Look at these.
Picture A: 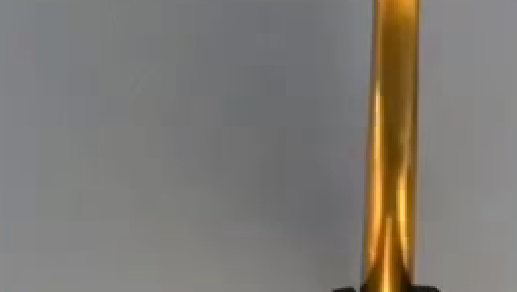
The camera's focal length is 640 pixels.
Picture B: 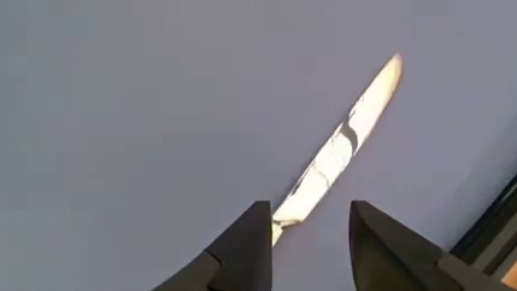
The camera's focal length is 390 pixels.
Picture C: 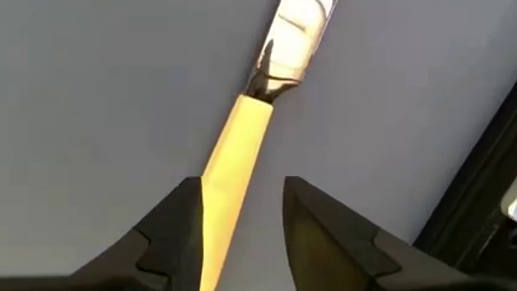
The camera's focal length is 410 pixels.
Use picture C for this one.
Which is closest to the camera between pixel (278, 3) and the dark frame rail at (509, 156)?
pixel (278, 3)

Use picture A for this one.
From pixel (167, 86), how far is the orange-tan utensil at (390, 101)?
roughly 41 millimetres

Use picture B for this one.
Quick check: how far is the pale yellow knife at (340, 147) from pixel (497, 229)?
roughly 96 millimetres

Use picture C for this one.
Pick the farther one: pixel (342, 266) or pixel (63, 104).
pixel (63, 104)

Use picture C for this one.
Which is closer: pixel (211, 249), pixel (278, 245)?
pixel (211, 249)

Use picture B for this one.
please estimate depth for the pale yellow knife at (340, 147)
roughly 196 millimetres

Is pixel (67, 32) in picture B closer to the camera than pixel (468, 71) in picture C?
no

